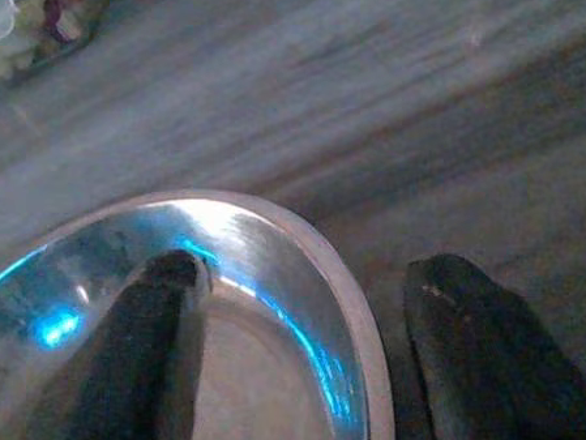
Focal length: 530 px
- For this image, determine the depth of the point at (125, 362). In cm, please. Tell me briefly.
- I'd estimate 6.3 centimetres.
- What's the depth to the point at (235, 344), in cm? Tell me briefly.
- The camera is 14.1 centimetres from the point at (235, 344).
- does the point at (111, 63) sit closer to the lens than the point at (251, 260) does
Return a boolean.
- false
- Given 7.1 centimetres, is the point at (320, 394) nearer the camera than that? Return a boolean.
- false
